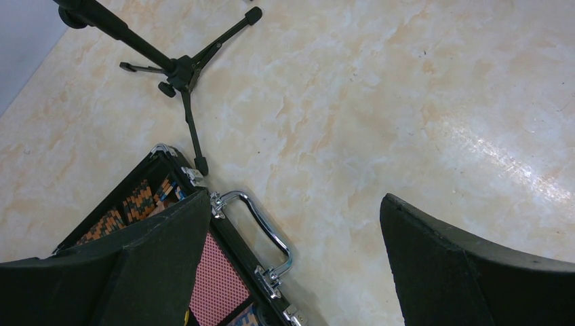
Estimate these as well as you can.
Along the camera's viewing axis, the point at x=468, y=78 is 28.5 cm out.
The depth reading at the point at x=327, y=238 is 29.8 cm.
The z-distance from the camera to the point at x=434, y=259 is 9.0 cm.
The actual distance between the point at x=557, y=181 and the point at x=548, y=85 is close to 8.8 cm.
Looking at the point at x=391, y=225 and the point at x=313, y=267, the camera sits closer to the point at x=391, y=225.
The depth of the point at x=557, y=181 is 25.0 cm.
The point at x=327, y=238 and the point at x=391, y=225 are 17.5 cm apart.
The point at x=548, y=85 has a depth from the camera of 26.4 cm.
